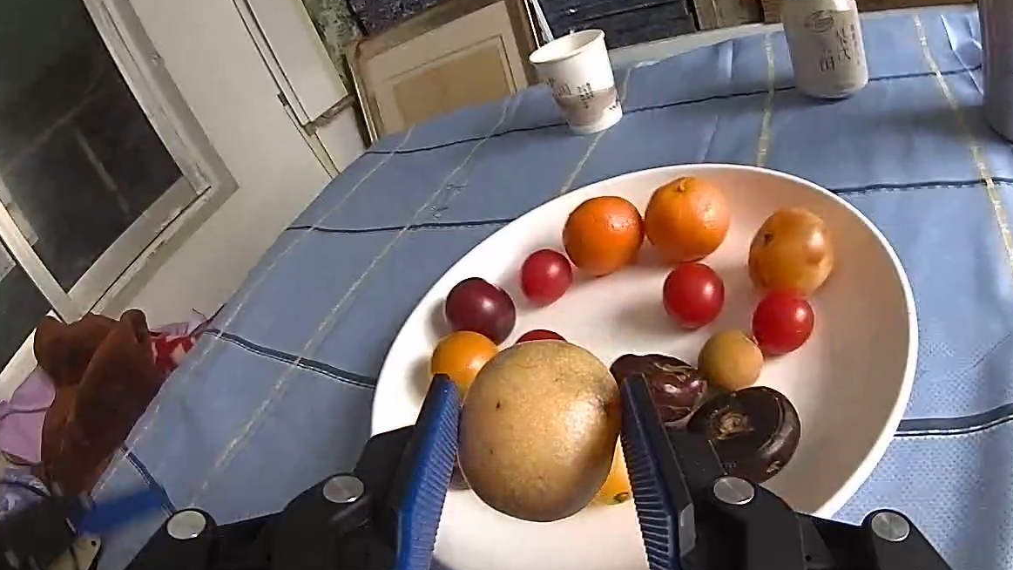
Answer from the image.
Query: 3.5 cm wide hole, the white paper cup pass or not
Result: nope
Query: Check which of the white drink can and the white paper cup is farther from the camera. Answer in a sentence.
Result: Looking at the white drink can and the white paper cup, the one further back is the white paper cup.
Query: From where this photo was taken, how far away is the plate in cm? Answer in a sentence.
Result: Measured from the camera, the plate is 20.1 cm away.
